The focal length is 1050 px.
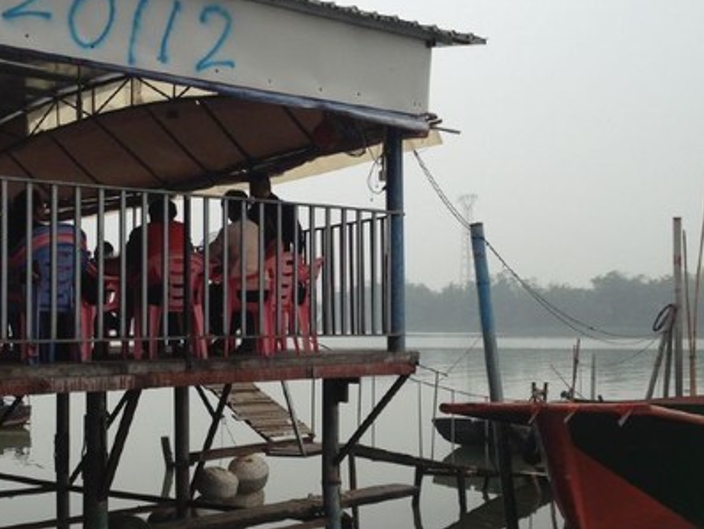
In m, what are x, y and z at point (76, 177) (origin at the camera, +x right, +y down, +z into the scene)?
(-2.64, -0.83, 10.01)

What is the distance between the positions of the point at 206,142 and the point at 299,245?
1.90 metres

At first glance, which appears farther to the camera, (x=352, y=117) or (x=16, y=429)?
(x=16, y=429)

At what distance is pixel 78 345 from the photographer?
6.52m

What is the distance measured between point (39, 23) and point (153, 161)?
3484 mm

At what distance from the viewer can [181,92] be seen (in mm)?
8339

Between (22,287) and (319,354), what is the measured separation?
2.17 m

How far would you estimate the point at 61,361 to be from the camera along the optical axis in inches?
251

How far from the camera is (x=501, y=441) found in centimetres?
1359

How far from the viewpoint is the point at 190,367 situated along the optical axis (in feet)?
22.0

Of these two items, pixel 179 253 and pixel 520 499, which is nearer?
pixel 179 253

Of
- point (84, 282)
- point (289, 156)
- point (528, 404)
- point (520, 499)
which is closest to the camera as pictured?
point (84, 282)

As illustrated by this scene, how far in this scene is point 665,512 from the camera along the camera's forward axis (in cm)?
1209

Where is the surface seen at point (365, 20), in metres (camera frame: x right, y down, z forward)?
(0.09, -1.80, 7.83)

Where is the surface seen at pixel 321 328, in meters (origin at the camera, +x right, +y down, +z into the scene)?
(-0.23, 0.47, 7.67)

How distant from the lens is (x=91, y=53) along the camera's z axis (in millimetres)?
6395

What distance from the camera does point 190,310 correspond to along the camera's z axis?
6.84 metres

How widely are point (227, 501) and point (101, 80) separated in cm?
597

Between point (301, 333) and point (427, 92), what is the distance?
2217 mm

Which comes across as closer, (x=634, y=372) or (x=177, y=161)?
(x=177, y=161)

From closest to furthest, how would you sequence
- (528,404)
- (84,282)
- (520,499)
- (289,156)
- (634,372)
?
1. (84,282)
2. (289,156)
3. (528,404)
4. (520,499)
5. (634,372)

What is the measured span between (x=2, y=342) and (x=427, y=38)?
4.24m

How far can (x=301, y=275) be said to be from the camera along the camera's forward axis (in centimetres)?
776
